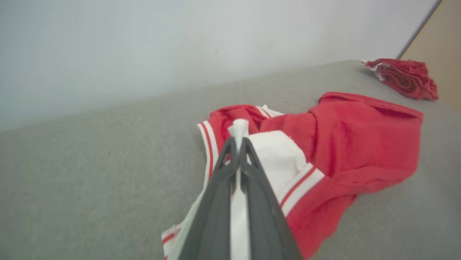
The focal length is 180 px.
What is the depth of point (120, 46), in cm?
35.1
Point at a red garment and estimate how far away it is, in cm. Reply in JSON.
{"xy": [404, 74], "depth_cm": 39.0}
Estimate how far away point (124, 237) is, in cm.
13.6
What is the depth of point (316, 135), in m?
0.20
